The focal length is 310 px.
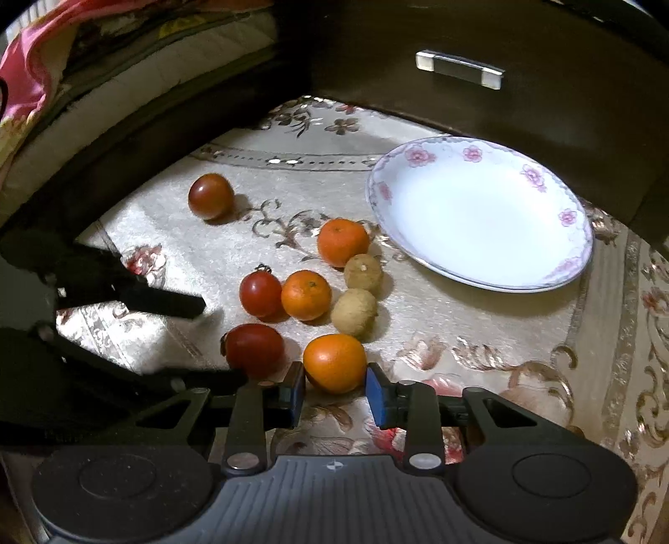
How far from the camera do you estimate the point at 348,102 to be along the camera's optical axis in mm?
360

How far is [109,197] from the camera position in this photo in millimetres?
279

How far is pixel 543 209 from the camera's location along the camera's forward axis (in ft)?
0.715

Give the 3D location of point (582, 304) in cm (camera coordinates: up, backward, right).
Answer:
(-0.7, -17.8, 18.2)

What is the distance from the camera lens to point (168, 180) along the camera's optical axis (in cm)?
30.2

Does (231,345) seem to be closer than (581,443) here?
No

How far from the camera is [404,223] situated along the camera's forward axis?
0.223 metres

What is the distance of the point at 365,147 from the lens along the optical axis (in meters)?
0.305

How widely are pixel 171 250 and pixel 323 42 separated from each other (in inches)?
12.65

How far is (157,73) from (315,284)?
33.1cm

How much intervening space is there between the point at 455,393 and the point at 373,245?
4.78 inches

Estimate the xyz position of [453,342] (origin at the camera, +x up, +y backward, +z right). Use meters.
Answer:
(-0.029, -0.176, 0.070)

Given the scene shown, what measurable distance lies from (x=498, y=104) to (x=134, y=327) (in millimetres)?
384

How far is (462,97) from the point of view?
25.8cm

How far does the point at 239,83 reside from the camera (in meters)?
0.345

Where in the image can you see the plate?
(543, 275)

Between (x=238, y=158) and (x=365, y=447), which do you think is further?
(x=238, y=158)

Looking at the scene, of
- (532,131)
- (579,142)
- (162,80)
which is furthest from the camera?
(162,80)
